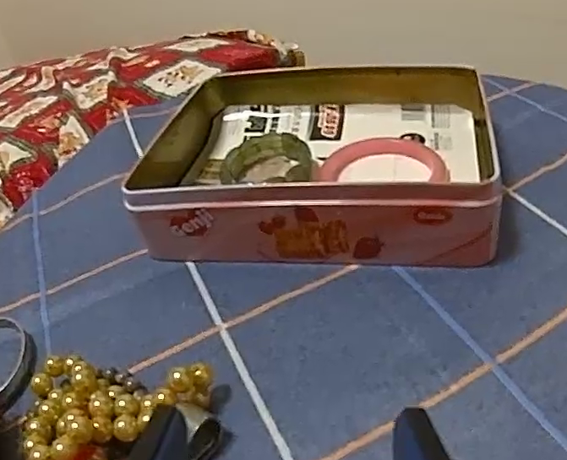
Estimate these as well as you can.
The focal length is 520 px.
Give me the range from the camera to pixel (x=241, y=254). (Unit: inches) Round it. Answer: 11 inches
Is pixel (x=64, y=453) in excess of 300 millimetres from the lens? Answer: no
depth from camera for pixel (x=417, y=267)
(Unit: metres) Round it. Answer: 0.25 metres
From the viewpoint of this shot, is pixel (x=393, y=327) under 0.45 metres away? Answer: yes
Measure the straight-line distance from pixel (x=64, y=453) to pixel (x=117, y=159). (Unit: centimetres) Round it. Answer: 27 centimetres
